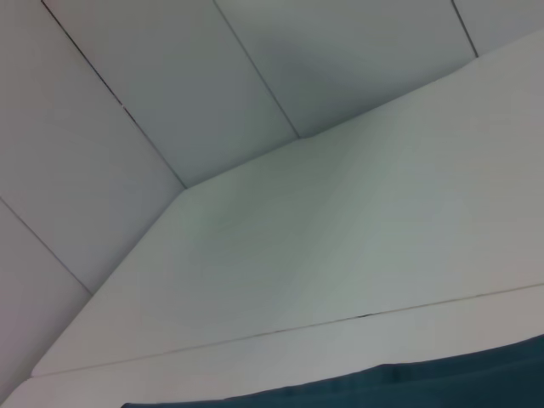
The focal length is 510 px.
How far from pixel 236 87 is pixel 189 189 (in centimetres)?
33.2

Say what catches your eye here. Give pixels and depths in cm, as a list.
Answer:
- shirt [442,382]: 38.7 cm

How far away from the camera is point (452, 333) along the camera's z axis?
1.414ft

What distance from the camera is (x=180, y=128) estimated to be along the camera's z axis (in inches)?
47.01

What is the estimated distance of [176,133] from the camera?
1.208m

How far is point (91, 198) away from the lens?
1129mm

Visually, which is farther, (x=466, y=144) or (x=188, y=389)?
(x=466, y=144)

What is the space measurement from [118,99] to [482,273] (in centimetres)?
96.6

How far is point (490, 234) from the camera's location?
0.505 meters

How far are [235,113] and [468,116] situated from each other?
527 millimetres

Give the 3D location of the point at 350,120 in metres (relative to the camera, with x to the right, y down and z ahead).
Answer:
(0.145, -0.170, 1.016)

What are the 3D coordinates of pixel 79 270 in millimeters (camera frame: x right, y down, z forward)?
(-412, 134, 1083)

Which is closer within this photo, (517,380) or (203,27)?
(517,380)

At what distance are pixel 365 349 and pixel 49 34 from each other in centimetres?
98.3

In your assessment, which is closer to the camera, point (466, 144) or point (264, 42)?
point (466, 144)

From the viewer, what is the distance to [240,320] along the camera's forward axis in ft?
2.124

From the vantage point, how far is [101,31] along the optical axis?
1.102 m

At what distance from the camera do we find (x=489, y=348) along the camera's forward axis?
398 mm
